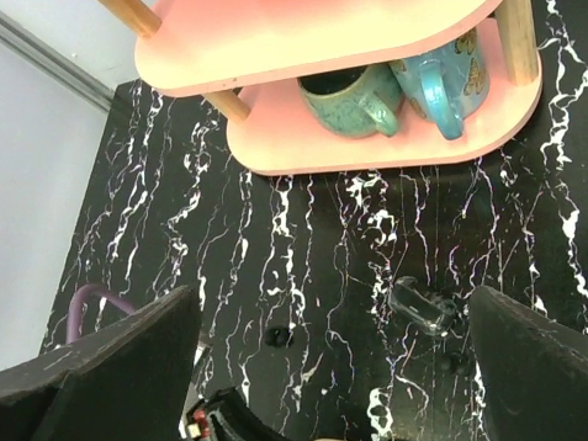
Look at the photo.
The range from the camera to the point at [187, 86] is 47.0 centimetres.
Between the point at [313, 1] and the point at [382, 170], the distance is 20.4 centimetres.
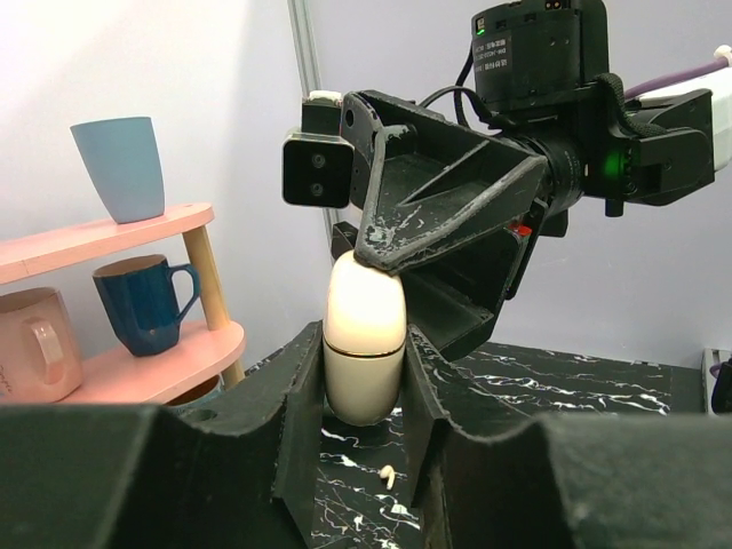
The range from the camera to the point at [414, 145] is 18.9 centimetres.
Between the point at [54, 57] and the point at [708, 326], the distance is 104.0 centimetres.
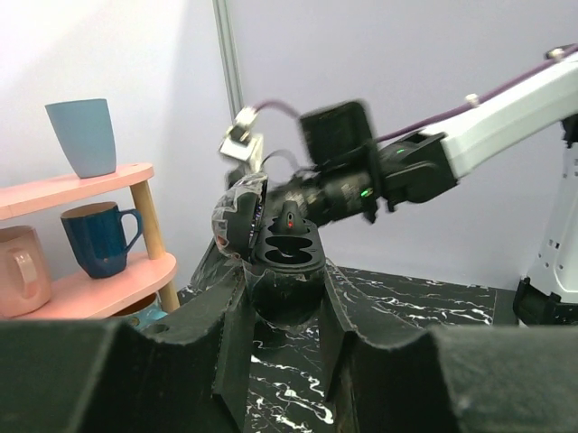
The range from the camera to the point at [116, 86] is 72.5 centimetres.
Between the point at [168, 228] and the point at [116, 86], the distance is 34.0 centimetres.
